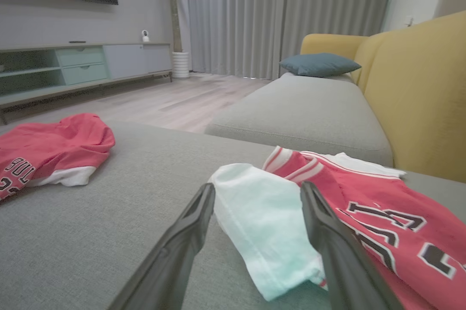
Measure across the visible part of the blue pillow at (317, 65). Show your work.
Physical size ≈ 52.2 cm
Edges: (284, 68), (355, 62)
Size in the image = √((355 - 284)² + (68 - 62)²) = 71 px
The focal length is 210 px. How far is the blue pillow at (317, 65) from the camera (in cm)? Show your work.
Distance = focal length × physical size / size in the image = 210 × 52.2 / 71 = 154.4 cm
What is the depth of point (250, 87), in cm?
287.6
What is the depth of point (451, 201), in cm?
28.6
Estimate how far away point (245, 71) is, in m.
3.659
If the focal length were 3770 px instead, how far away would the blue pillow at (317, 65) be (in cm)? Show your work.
Distance = focal length × physical size / size in the image = 3770 × 52.2 / 71 = 2771.7 cm
